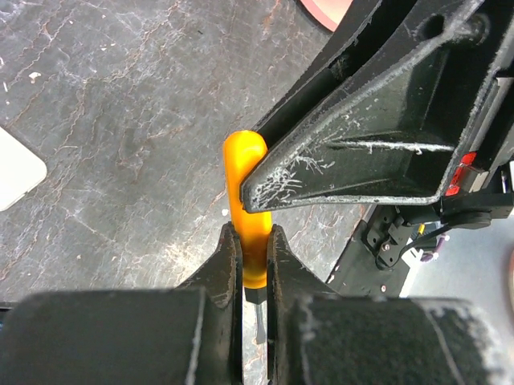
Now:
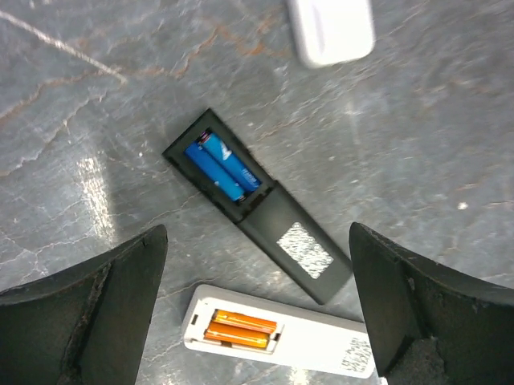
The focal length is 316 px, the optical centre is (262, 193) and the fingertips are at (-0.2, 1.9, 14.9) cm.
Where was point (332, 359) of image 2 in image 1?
out of view
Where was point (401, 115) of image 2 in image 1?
[119, 189]
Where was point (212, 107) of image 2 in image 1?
out of view
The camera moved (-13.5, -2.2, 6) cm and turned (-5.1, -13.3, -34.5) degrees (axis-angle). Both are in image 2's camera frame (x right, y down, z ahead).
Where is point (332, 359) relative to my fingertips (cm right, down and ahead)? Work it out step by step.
Same point in image 1: out of view, so can't triangulate
Depth ≈ 22.3 cm
Right of the camera ≈ 5.0 cm
Down from the camera ≈ 11.9 cm
From the fingertips = (right, down, depth) - fingertips = (5.0, 11.9, 22.3) - (-0.2, 1.9, 14.9) = (5.2, 10.0, 7.4) cm
Between the fingers? no
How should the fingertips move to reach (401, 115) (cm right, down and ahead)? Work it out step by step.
Same point in image 1: (119, 189)
Lens distortion: small
Without the rotation = (119, 189) rotated by (5.1, 13.3, 34.5) degrees = (228, 108)
Parallax in x = 228 - 401 = -173 px
Pixels from centre = 228 - 262 = -34 px
Depth = (focal length × move right - pixels from centre × move ahead) / parallax = (316 × (-13.5) - (-34) × 6) / (-173) = (-4266 - (-204)) / (-173) = -4062 / (-173) = 23.5 cm
Right of the camera = (x - centre x) × depth / focal length = (401 - 262) × 23.5 / 316 = 10.3 cm
Down from the camera = (y - centre y) × depth / focal length = (115 - 193) × 23.5 / 316 = -5.8 cm
From the fingertips = (right, down, depth) - fingertips = (10.3, -5.8, 23.5) - (-0.2, 1.9, 14.9) = (10.5, -7.7, 8.6) cm
Between the fingers? no
